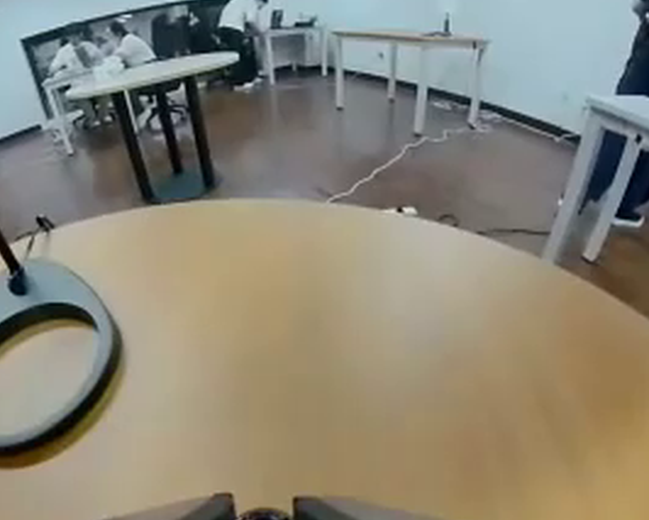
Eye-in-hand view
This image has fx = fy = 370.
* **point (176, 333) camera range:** 257mm
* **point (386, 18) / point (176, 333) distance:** 4972mm
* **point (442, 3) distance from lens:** 3547mm
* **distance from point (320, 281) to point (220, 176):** 2238mm
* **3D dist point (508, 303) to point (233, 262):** 240mm
